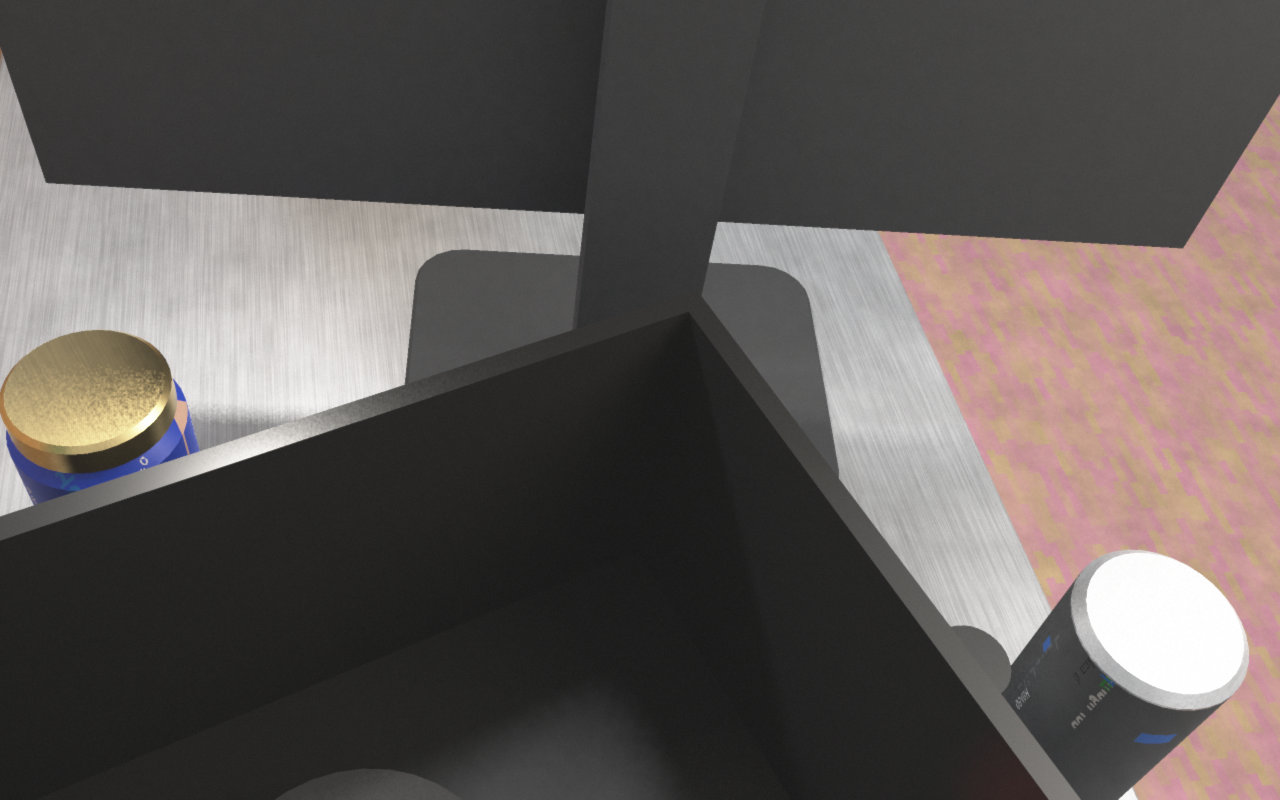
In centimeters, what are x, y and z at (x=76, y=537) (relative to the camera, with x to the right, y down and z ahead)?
(-17.4, 4.3, 38.2)

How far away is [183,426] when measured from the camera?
44.8 centimetres

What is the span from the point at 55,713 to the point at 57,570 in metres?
0.087

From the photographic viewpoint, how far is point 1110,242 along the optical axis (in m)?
0.584

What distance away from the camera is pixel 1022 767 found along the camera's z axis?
14.14 inches

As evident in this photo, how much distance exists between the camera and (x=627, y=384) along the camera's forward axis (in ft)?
1.554

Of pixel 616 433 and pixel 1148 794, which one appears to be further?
pixel 1148 794

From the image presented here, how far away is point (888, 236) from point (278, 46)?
5.470 ft

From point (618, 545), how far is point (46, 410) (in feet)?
0.827

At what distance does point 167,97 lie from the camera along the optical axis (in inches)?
19.61

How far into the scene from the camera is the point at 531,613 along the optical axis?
1.834 feet

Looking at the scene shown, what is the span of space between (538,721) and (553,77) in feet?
0.882

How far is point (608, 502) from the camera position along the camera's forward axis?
0.536m

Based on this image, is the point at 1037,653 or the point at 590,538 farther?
the point at 590,538

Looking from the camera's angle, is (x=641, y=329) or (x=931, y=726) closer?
(x=931, y=726)

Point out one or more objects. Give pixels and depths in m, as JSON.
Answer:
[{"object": "monitor", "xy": [660, 133], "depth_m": 0.489}]

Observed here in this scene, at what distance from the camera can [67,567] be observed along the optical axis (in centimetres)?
39.0

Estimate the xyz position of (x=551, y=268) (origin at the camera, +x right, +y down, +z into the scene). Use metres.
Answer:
(-0.049, -0.073, 0.688)
